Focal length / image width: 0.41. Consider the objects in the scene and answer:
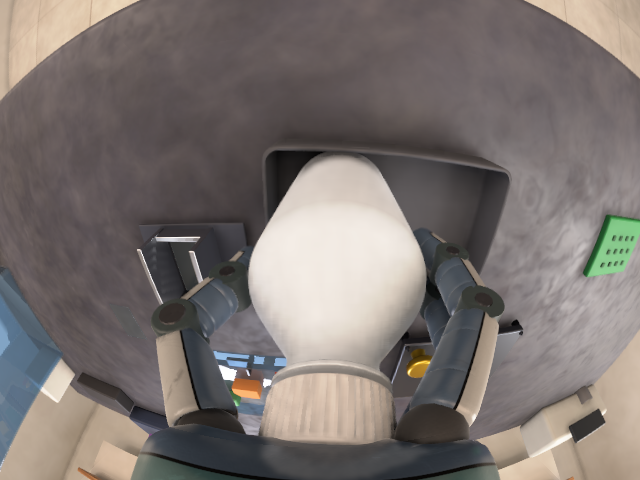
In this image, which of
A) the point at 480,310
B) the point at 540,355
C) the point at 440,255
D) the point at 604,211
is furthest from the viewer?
the point at 540,355

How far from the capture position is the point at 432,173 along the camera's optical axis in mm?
195

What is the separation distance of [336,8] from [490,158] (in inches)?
6.80

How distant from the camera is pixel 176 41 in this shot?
0.15 m

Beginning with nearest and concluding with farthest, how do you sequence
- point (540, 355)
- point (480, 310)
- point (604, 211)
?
point (480, 310) → point (604, 211) → point (540, 355)

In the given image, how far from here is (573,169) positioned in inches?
7.07

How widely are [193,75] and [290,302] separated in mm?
196

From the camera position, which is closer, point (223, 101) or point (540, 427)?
point (223, 101)

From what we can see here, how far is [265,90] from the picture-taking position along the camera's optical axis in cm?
17.2

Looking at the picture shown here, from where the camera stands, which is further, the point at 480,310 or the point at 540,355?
the point at 540,355

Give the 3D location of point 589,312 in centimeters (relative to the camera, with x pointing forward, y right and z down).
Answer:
(28.6, 49.0, 13.2)

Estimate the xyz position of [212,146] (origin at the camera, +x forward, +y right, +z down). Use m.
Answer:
(0.193, -0.087, -0.076)

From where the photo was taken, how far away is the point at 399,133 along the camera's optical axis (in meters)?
0.18

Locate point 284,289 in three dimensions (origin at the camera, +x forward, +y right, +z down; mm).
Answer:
(75, -10, 14)

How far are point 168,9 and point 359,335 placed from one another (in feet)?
0.86

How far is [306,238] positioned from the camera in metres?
0.08

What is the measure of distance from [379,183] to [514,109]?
0.542 ft

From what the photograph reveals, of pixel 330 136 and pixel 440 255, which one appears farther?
pixel 330 136

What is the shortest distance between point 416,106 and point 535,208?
0.17 m

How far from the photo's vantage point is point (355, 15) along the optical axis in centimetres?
14.1

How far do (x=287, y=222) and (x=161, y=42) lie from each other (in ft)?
0.68

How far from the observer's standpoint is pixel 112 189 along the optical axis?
21.2cm

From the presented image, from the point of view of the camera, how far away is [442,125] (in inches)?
7.01
